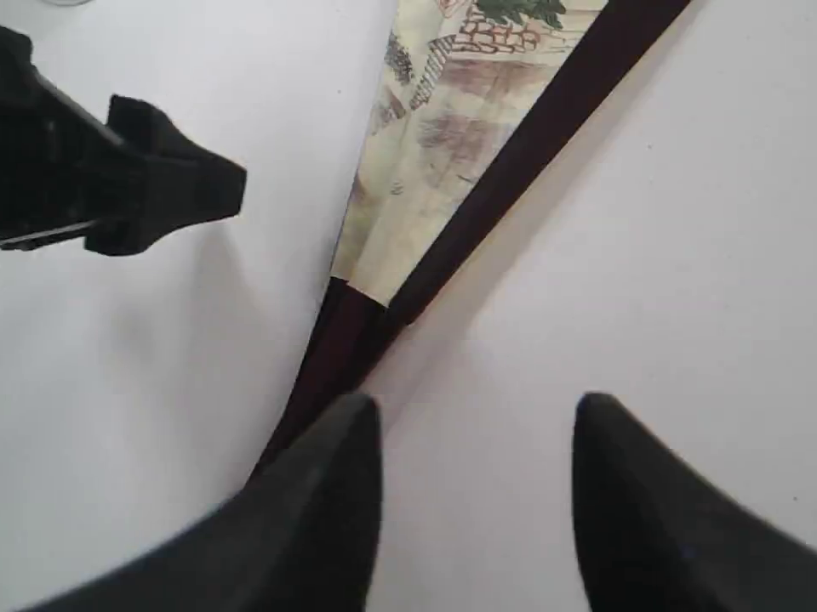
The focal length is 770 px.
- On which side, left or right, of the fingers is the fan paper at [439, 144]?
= left
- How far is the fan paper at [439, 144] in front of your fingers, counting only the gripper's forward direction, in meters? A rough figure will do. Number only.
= 0.22
